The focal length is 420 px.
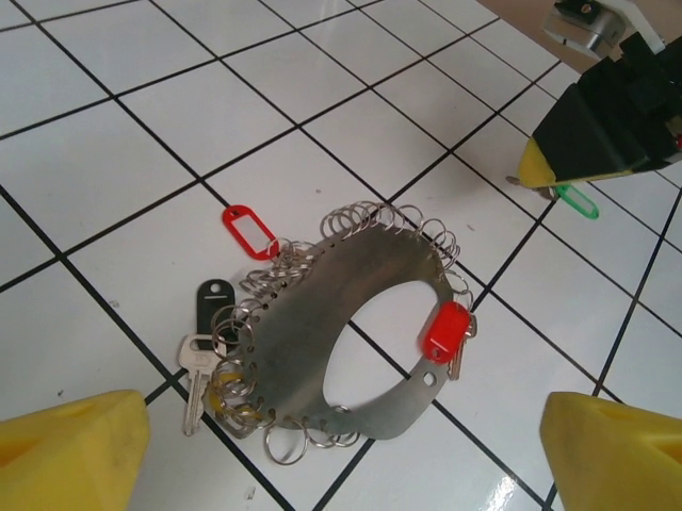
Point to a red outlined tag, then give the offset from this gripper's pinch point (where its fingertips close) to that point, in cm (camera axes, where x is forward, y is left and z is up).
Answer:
[248,231], offset (19.1, 6.2, 5.2)

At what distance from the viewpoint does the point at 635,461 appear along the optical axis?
0.216ft

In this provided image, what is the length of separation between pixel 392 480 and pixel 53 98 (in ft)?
1.115

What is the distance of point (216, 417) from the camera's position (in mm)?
220

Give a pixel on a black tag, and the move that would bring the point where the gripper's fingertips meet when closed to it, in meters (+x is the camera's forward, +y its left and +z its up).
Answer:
(214,301), offset (0.157, 0.075, 0.008)

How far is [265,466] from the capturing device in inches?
8.44

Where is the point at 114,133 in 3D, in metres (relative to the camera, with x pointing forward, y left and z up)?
(0.298, 0.160, 0.089)

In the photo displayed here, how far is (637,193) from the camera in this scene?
16.89 inches

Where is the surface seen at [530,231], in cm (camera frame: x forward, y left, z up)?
(35.7, -16.3, 2.2)

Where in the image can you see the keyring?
(320,341)

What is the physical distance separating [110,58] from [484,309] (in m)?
0.351

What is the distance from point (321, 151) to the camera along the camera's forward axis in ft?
1.119

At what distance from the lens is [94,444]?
0.249 feet

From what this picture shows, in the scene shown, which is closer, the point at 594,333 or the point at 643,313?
the point at 594,333

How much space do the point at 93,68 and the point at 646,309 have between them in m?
0.484

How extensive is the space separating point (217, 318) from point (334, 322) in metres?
0.070

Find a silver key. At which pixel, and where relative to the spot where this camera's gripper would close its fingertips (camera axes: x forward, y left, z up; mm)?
(194, 367), offset (135, 80, -26)

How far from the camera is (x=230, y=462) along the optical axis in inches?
8.32

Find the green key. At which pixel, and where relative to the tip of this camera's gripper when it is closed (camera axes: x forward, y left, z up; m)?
(575, 200), offset (0.299, -0.221, 0.088)

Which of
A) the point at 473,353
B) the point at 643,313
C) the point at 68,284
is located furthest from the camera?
the point at 643,313

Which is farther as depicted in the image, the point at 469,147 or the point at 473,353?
the point at 469,147

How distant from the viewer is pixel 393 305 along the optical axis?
11.18 inches

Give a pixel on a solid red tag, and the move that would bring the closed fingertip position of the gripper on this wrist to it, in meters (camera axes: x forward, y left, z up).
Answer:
(445,330), offset (0.184, -0.069, -0.014)
